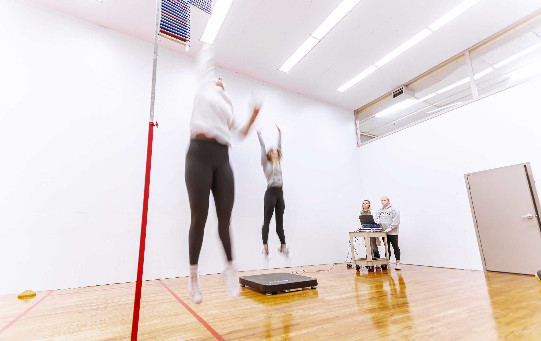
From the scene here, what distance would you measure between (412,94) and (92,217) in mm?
7279

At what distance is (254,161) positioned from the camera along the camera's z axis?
18.7ft

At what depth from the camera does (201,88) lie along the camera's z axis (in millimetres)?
1667

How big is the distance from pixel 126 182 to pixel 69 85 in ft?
6.00

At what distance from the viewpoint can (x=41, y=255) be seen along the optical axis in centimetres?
362

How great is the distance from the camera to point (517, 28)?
15.9ft

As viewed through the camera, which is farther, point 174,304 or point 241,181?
point 241,181

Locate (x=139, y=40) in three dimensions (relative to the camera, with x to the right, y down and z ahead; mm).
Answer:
(-2512, -2484, 5008)

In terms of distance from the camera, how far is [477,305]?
2414mm

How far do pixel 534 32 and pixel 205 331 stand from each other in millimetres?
7053

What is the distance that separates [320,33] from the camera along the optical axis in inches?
194

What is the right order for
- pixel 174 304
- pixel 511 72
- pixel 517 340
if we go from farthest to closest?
1. pixel 511 72
2. pixel 174 304
3. pixel 517 340

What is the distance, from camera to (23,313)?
2434 mm

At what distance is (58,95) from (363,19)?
5254mm

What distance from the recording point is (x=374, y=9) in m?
4.44

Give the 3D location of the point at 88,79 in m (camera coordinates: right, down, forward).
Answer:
(-3.09, -1.55, 4.44)

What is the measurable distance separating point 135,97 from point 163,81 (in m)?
0.63

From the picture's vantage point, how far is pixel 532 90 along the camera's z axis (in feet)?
14.7

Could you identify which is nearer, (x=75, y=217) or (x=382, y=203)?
(x=75, y=217)

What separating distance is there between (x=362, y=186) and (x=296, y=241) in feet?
9.09

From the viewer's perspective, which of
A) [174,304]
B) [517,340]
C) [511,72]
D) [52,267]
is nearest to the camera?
[517,340]

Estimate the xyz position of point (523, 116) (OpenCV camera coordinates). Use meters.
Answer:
(4.39, -0.94, 4.55)

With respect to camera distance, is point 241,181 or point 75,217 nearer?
point 75,217
